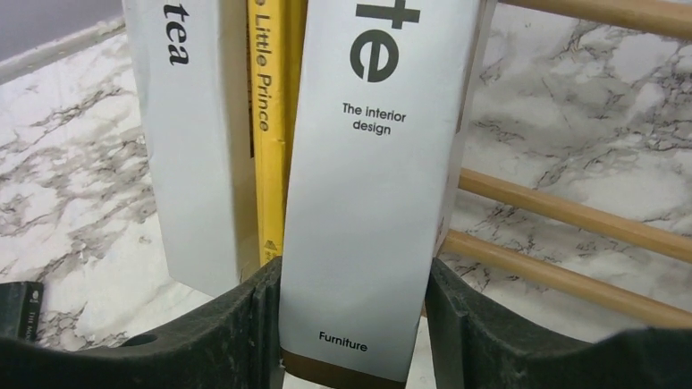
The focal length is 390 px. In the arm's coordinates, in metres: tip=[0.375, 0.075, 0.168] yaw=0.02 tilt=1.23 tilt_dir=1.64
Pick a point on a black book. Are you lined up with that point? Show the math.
Black book: pixel (15, 295)
Spot straight below the gripper: (358, 266)
Offset right in the picture ≈ -0.317 m
Offset up in the picture ≈ 0.017 m (as if seen from straight overhead; perspective puts the point's pixel below the landing spot)
Picture right, in the arm's axes = (cos(yaw), sin(yaw)) = (cos(0.02), sin(0.02)) = (1.000, 0.020)
Picture up, in the arm's axes = (-sin(yaw), cos(yaw)) = (-0.020, 1.000)
Move = offset right × picture right + offset up × picture up = -0.317 × (1.000, 0.020) + 0.017 × (-0.020, 1.000) = (-0.317, 0.011) m
Target = tip + move = (0.375, 0.075) + (-0.317, 0.011) = (0.058, 0.086) m
Length of the move = √((-0.317)² + 0.011²) = 0.317 m
Lined up (within 0.02 m)? 0.317 ≥ 0.02, so no
